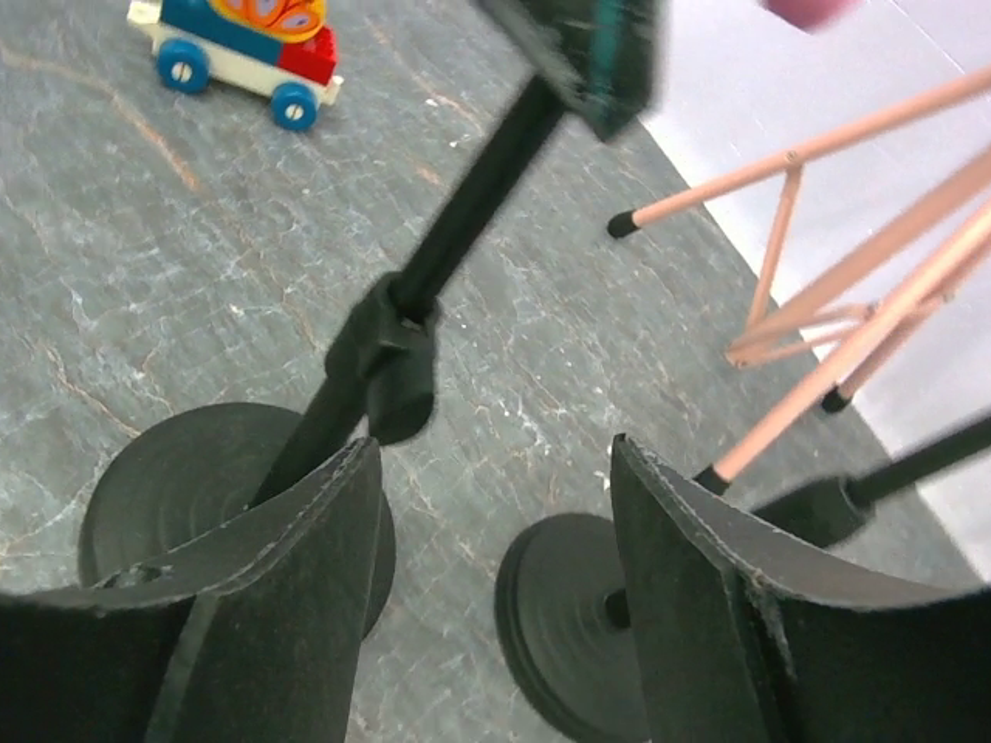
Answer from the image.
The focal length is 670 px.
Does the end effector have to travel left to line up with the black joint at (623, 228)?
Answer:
no
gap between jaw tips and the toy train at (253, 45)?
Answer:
Something like 0.340 meters.
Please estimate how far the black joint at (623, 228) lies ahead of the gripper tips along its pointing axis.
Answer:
0.361 meters in the pointing direction.
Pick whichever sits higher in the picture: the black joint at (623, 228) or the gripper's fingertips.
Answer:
In the picture, the black joint at (623, 228) appears higher than the gripper's fingertips.
